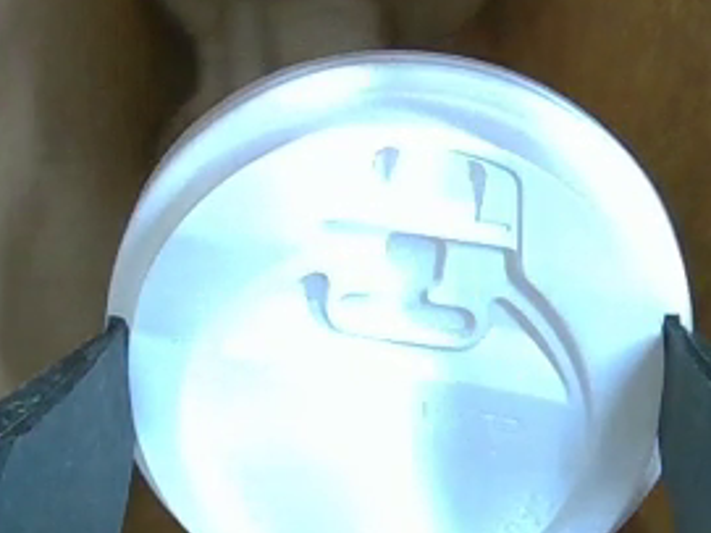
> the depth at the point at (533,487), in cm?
14.8
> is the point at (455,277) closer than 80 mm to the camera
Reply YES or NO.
NO.
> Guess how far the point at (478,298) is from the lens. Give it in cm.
14.3
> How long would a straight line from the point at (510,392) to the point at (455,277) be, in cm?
1.8
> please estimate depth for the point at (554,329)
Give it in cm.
14.2
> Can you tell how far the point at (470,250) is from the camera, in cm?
14.1
